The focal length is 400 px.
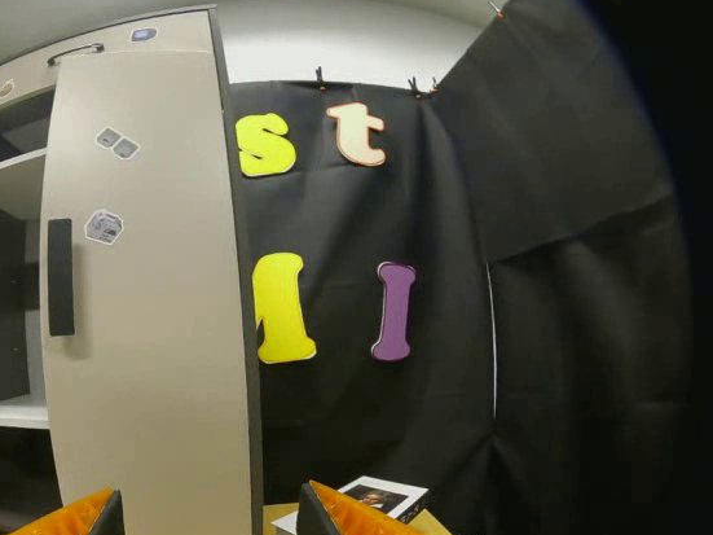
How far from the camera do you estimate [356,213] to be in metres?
1.092

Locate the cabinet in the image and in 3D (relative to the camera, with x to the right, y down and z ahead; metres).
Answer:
(145, 299), at (-0.224, 0.035, 0.375)

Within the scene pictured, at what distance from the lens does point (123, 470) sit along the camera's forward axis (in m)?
0.310

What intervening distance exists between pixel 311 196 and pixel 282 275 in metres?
0.270

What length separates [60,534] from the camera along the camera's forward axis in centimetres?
6.3

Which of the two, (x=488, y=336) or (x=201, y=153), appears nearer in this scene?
(x=201, y=153)

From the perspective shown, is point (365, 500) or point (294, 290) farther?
point (294, 290)

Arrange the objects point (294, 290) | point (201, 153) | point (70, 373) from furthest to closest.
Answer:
point (294, 290), point (201, 153), point (70, 373)

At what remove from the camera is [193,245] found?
416 mm

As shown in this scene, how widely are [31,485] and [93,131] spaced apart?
825 millimetres

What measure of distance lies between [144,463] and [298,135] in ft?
3.438

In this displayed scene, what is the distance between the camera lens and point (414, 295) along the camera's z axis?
110.2cm

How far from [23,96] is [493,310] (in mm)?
1357

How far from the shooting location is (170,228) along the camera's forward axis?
0.410 m

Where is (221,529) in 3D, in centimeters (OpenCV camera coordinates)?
(-13.1, 34.2, 33.9)

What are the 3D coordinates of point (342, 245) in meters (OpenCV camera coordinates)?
(-0.036, -0.066, 1.060)

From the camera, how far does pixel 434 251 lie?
1149mm

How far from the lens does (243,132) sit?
3.440ft
